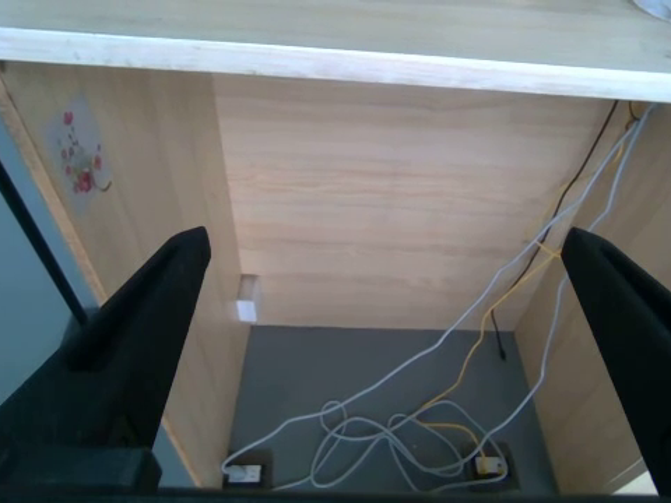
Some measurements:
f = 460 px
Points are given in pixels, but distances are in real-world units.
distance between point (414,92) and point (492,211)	30.4 cm.
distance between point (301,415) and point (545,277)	61.3 cm.
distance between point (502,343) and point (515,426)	20.3 cm.
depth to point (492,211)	85.2 cm.
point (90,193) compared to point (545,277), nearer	Point (90,193).
